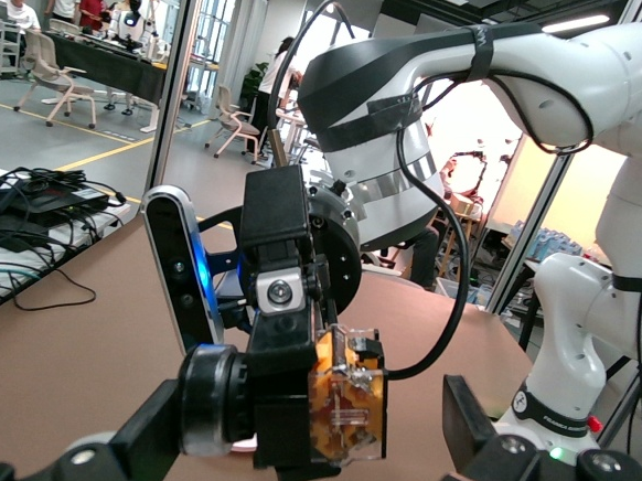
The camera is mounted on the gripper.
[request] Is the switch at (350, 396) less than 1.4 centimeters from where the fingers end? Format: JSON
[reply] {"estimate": false}
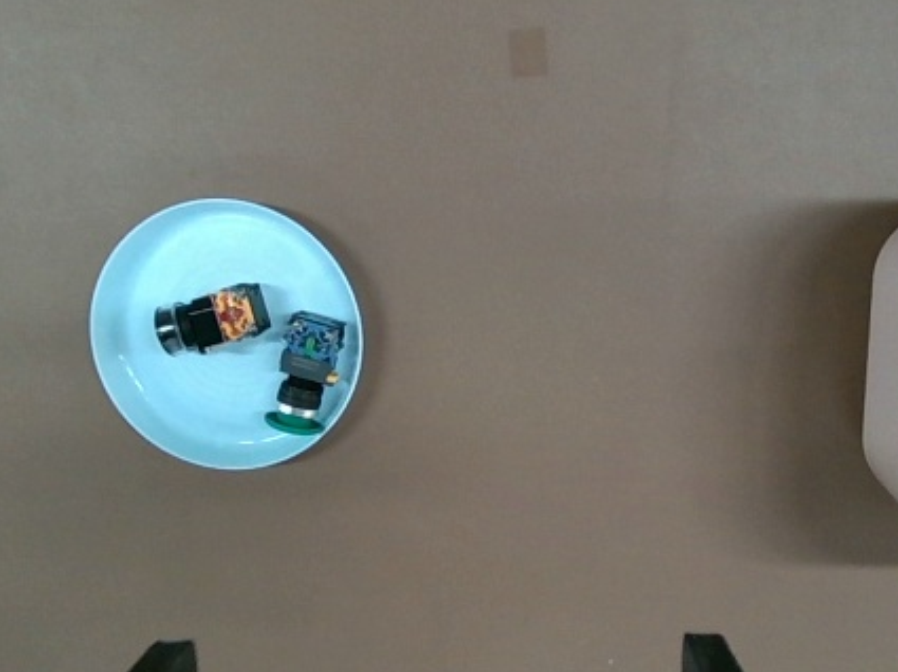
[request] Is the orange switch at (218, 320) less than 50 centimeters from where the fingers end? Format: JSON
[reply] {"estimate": true}
